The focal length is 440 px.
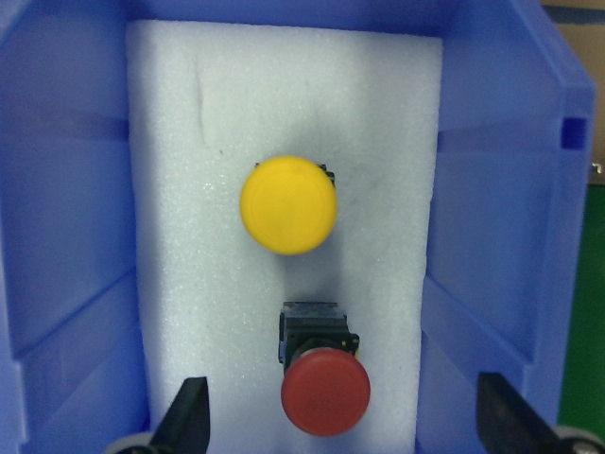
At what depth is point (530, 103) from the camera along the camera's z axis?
0.563 feet

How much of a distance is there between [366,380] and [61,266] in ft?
0.490

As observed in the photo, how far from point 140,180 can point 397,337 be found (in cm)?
18.3

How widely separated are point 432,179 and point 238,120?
11.8 centimetres

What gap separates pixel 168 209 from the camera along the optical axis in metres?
0.260

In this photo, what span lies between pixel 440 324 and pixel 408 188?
0.263 ft

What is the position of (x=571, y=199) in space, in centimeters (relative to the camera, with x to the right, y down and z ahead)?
(9.3, -1.0, 15.7)

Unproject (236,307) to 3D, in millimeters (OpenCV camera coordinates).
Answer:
(-45, 50, 270)

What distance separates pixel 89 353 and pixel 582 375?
0.274m

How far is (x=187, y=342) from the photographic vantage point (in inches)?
10.72

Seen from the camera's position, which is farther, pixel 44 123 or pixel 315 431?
pixel 315 431

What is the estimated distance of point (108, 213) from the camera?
0.764 feet

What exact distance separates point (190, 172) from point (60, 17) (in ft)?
0.321

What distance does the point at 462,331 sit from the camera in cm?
22.1

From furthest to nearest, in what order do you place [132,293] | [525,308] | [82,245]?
[132,293] → [82,245] → [525,308]

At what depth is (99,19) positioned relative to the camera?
0.213m

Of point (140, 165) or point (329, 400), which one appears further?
point (140, 165)

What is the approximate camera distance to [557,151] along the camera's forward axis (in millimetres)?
156

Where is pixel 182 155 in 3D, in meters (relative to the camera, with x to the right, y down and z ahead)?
(-0.073, -0.041, 0.254)

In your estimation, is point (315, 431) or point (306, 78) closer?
point (315, 431)

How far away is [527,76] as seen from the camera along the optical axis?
17.3cm

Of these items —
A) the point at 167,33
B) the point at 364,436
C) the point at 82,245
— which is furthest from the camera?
the point at 364,436

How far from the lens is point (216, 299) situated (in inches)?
10.57
